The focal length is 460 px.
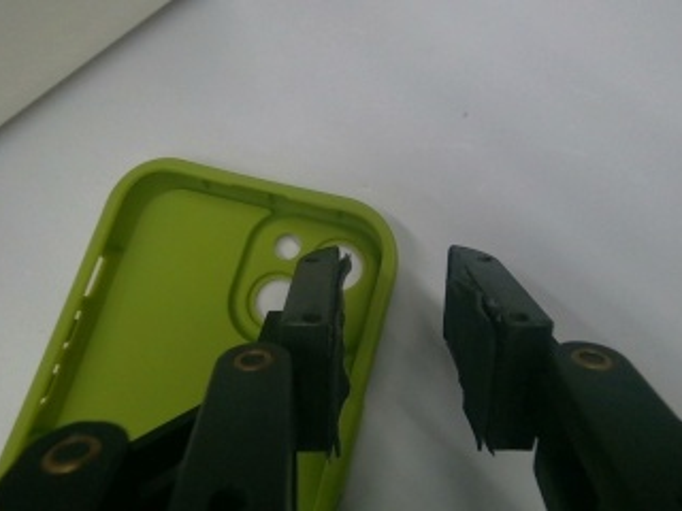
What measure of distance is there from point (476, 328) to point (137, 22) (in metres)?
0.137

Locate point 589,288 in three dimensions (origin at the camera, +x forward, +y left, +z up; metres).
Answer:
(0.118, -0.064, -0.009)

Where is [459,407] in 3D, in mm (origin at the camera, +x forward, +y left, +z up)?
(113, -29, -38)

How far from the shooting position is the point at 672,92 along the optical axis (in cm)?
12.9

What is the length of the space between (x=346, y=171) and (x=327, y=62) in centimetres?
3.7

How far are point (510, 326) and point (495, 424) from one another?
0.058 feet

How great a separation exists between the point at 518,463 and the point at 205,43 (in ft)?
0.491

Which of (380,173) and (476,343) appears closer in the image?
(476,343)

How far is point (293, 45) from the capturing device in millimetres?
144

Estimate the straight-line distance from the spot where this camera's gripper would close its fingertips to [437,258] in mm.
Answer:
19

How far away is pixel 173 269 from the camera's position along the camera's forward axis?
0.127m

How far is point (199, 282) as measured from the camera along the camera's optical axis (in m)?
0.126

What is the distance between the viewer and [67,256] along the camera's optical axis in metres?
0.133

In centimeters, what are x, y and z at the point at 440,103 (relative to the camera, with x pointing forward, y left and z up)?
(13.5, -2.9, 4.5)

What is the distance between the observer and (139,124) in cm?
14.2

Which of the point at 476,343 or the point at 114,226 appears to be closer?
the point at 476,343

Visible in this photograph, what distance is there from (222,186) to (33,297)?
0.203ft

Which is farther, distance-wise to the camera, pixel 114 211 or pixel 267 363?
pixel 114 211

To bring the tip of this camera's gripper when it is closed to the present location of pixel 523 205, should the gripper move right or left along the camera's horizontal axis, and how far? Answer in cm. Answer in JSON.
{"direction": "right", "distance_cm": 3.8}

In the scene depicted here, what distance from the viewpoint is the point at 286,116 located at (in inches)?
5.43

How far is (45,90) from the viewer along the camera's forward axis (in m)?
0.141

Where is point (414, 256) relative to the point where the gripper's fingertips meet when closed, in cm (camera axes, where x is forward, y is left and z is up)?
(1.2, -0.8, 0.6)

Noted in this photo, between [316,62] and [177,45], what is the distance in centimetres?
4.5

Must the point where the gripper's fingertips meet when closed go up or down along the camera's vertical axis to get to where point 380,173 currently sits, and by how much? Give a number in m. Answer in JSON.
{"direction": "up", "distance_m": 0.030}

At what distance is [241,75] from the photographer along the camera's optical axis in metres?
0.143
